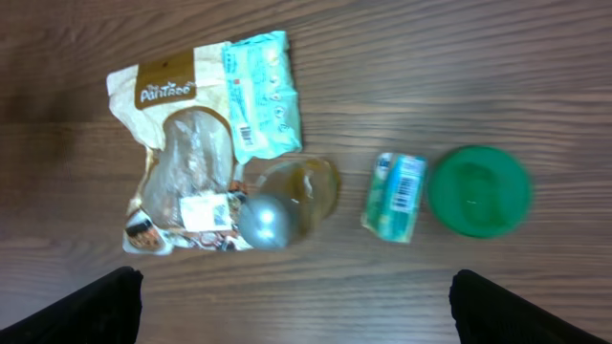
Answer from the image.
**Question:** How far are the gripper fingertips from the pale green packet seen at (398, 178)?
(A) 18.5 cm
(B) 34.3 cm
**Answer:** (A) 18.5 cm

**Question:** Tell me the sideways offset of the green-lidded jar relative to the end effector.
(A) 12.2 cm left
(B) 12.2 cm right
**Answer:** (B) 12.2 cm right

**Question:** Is the green-lidded jar still farther away than 7.3 cm along the line the tool tip is pointing?
(A) No
(B) Yes
**Answer:** (B) Yes

